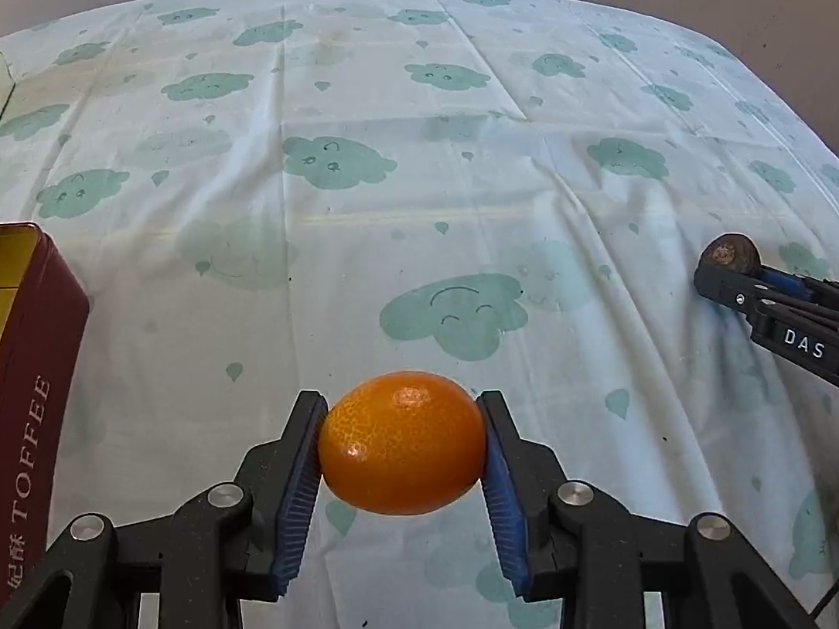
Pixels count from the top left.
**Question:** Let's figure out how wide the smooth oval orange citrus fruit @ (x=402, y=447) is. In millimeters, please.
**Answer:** 35 millimeters.

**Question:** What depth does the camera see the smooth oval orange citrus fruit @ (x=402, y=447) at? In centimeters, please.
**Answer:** 9.2 centimeters.

